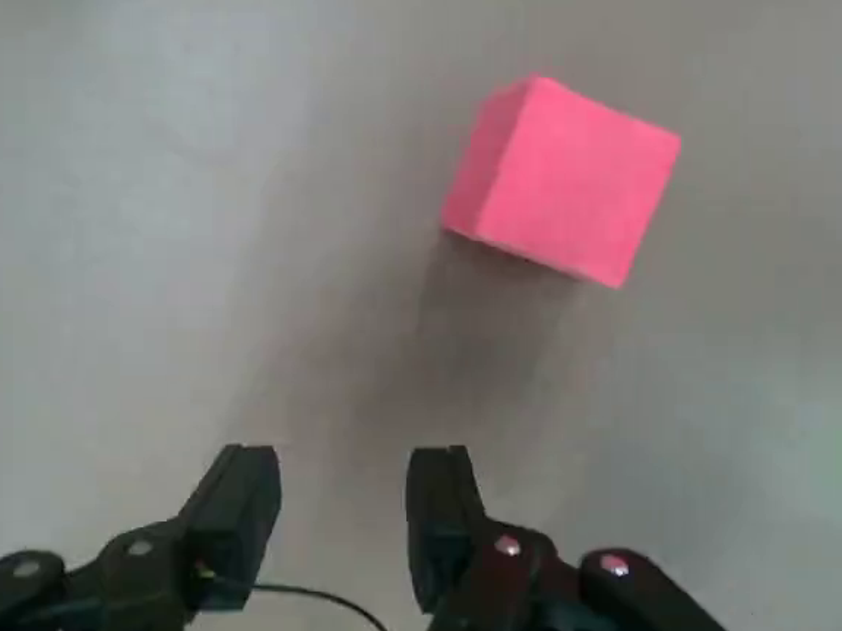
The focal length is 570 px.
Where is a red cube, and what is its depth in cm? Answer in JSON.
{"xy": [563, 178], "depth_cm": 20.1}
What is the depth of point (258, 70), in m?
0.233
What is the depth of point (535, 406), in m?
0.278
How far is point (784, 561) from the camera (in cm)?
31.8
